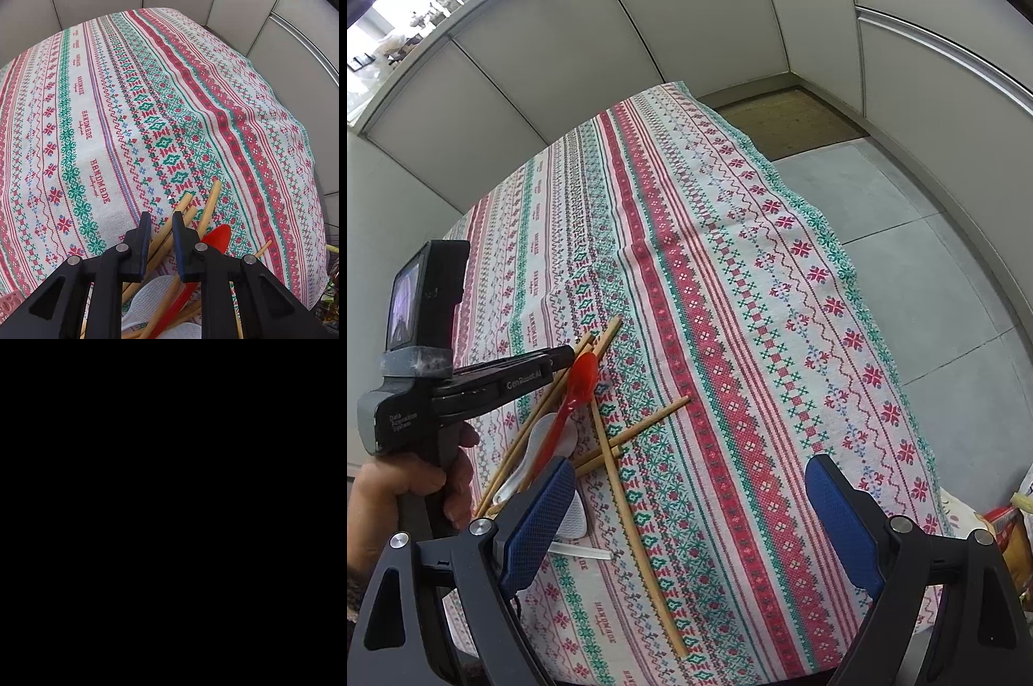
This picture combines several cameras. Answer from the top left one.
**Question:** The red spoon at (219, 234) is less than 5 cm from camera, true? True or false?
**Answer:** False

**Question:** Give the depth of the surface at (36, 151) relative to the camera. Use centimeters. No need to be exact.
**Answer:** About 14 cm from the camera.

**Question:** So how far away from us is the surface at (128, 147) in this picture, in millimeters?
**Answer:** Close to 143 mm.

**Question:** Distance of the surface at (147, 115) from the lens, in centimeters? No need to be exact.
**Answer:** It's roughly 16 cm from the lens.

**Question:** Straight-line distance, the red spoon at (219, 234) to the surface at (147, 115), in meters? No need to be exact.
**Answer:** Just about 0.13 m.

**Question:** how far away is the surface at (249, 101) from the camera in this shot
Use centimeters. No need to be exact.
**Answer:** Estimated at 18 cm.

